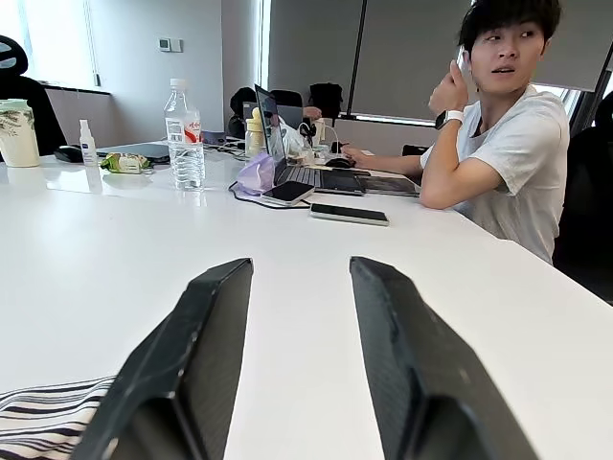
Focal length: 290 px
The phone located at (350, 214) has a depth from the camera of 58.6 cm.
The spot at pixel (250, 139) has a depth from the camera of 92.2 cm.
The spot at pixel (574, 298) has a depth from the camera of 37.1 cm.
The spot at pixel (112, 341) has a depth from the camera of 23.5 cm.
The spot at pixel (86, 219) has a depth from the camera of 45.3 cm.
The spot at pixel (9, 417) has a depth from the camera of 16.7 cm.
